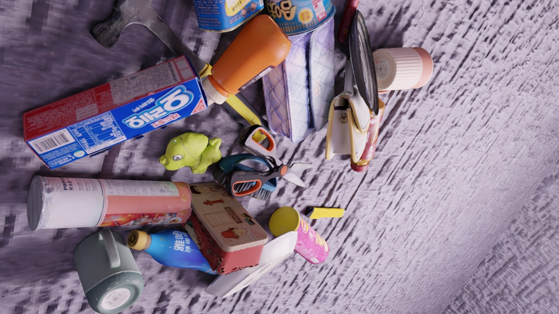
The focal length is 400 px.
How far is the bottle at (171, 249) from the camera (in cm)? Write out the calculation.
Edges: (127, 238), (216, 273)
Real size: about 17.3 cm
Apparent size = sqrt((216 - 127)^2 + (273 - 238)^2) = 96 px
Depth = focal length * real size / apparent size = 400 * 17.3 / 96 = 72.1 cm
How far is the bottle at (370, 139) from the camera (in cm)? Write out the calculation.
Edges: (383, 102), (357, 172)
Real size: about 16.2 cm
Apparent size = sqrt((383 - 357)^2 + (172 - 102)^2) = 75 px
Depth = focal length * real size / apparent size = 400 * 16.2 / 75 = 86.4 cm
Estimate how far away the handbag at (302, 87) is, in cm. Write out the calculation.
Edges: (298, 34), (298, 142)
Real size: about 17.5 cm
Apparent size = 142 - 34 = 108 px
Depth = focal length * real size / apparent size = 400 * 17.5 / 108 = 64.8 cm
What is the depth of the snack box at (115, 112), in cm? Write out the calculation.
Edges: (26, 144), (200, 81)
Real size: about 22.7 cm
Apparent size = sqrt((200 - 26)^2 + (144 - 81)^2) = 185 px
Depth = focal length * real size / apparent size = 400 * 22.7 / 185 = 49.1 cm
